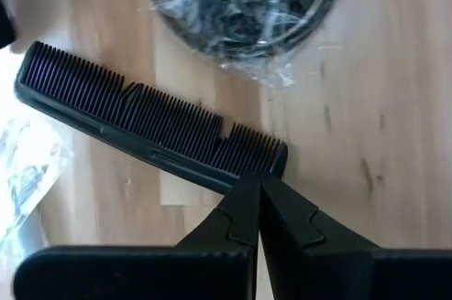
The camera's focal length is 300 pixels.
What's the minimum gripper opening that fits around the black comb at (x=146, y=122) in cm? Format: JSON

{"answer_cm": 2.6}

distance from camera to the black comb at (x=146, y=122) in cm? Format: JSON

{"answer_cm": 10.9}

